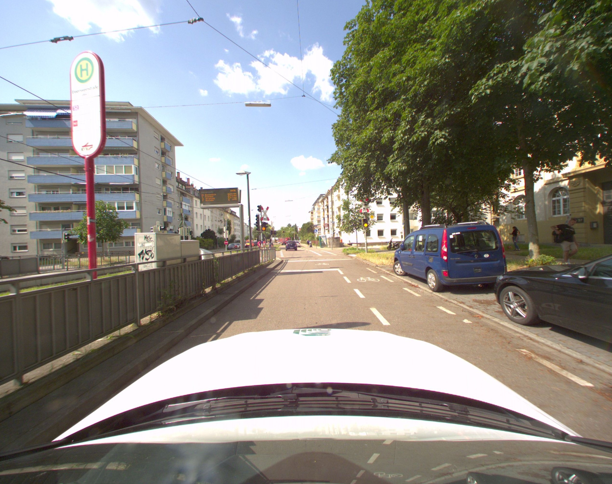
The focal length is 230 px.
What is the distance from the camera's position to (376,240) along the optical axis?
135ft

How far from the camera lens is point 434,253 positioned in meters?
6.32

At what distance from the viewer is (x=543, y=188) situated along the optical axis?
19577mm

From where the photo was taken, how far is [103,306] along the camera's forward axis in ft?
10.1

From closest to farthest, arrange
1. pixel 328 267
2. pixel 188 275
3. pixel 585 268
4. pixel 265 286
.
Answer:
pixel 585 268, pixel 188 275, pixel 265 286, pixel 328 267

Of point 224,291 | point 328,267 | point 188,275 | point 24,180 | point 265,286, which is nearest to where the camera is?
point 188,275

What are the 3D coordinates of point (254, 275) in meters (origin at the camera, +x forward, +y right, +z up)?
(9.55, -2.10, -1.33)

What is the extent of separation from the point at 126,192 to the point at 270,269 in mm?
37720

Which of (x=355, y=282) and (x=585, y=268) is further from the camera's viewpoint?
(x=355, y=282)

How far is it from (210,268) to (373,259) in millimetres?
9665

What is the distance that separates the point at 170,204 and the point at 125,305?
48588mm

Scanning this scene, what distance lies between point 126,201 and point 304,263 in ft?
116

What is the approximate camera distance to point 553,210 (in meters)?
19.3

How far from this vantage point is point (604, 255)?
2907mm

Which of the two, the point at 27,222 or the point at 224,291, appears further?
the point at 27,222

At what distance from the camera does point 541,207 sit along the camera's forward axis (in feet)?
65.0

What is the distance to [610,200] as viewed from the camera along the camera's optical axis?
15596 millimetres

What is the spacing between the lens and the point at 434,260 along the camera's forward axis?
6.31 meters

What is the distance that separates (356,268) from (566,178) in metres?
19.7

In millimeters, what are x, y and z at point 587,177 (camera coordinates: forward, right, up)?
(16225, 19835, 4447)

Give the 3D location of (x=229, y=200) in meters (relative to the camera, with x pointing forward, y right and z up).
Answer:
(9.88, -3.22, 1.71)

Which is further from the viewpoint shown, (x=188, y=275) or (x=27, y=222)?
(x=27, y=222)

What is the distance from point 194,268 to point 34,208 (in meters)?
50.1
